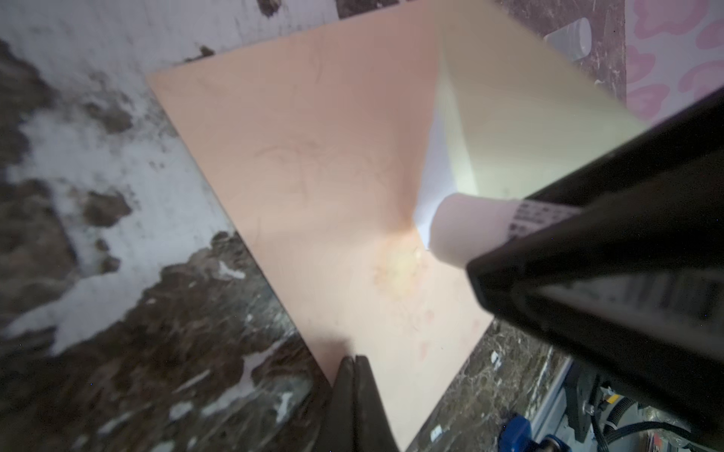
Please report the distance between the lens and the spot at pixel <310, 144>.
9 centimeters.
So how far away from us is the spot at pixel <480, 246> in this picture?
7 centimeters.
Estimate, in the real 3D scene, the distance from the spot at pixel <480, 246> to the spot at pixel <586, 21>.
24 centimeters.
